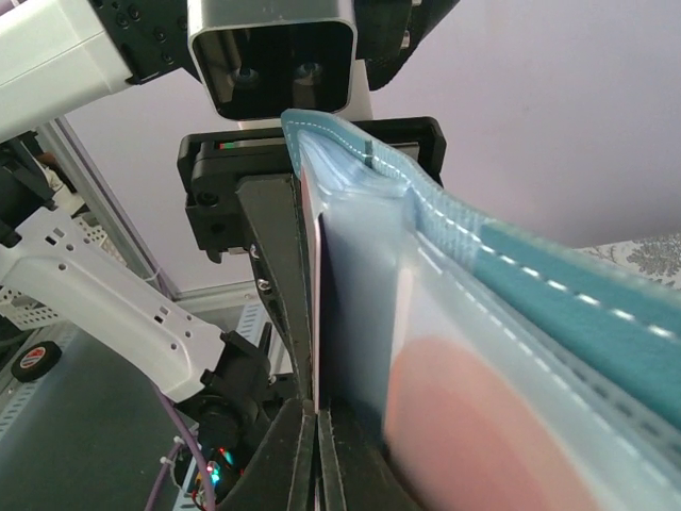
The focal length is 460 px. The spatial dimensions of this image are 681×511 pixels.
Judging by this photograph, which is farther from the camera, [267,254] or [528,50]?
[528,50]

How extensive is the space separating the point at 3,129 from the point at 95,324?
0.165 meters

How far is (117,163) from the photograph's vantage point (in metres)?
0.654

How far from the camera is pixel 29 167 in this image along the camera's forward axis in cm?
34.6

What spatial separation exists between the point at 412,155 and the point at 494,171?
0.467 metres

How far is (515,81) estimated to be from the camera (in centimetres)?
54.0

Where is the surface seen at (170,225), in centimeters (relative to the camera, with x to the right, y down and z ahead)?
(-27.1, -4.8, 71.3)

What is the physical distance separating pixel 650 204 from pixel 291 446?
0.693 meters

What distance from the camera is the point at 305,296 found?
0.137m

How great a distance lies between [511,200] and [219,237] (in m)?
0.531

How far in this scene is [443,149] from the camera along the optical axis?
0.188 m

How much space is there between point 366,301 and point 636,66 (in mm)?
581

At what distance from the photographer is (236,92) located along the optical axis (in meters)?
0.145

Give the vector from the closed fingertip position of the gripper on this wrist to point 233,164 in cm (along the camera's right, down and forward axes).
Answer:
(-3.4, -6.7, 6.3)

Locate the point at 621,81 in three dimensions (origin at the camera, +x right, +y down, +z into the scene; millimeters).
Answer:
(316, -196, 532)

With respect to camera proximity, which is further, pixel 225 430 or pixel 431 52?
pixel 431 52

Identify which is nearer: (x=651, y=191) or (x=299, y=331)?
(x=299, y=331)

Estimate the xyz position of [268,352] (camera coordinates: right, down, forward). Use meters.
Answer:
(-0.100, 0.135, 0.627)

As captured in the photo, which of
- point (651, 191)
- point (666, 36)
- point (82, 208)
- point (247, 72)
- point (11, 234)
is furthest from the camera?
point (82, 208)

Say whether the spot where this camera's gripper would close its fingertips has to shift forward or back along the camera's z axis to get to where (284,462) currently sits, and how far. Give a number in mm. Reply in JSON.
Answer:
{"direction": "back", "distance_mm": 29}

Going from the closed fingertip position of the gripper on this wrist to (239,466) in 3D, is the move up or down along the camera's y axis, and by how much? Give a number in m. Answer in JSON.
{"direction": "down", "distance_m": 0.181}

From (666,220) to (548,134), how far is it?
0.214 metres

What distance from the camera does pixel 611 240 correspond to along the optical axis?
653mm

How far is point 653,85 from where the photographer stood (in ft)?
1.747

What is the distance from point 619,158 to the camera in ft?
1.919

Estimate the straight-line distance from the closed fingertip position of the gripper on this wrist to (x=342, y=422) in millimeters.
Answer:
18

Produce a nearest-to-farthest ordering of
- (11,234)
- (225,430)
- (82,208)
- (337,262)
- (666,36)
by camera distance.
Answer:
(337,262)
(11,234)
(225,430)
(666,36)
(82,208)
